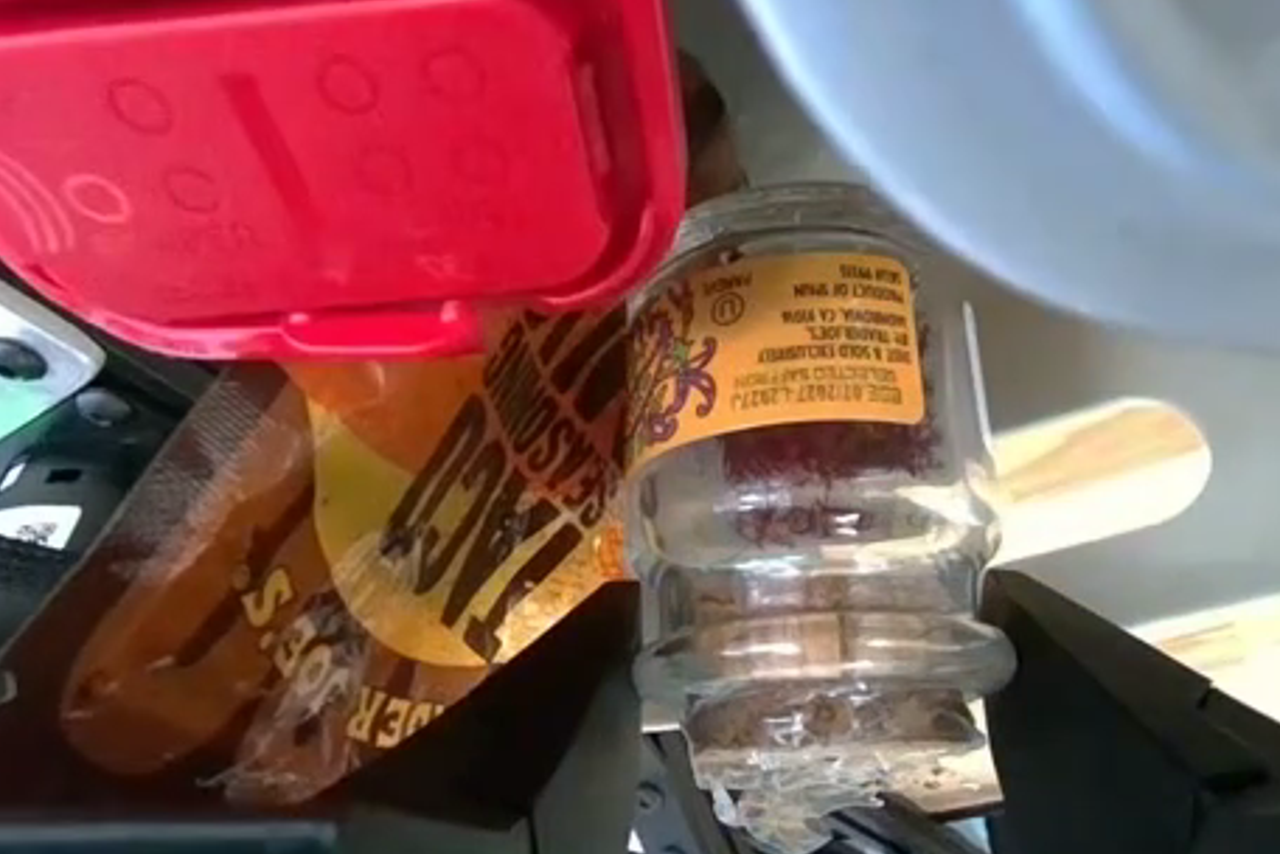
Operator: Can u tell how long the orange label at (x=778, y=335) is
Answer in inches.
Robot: 1.2 in.
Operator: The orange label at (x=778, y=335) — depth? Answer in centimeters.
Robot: 9.1 cm.
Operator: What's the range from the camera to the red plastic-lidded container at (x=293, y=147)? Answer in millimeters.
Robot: 55 mm.
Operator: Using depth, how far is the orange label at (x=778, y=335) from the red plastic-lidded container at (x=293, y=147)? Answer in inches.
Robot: 1.9 in.
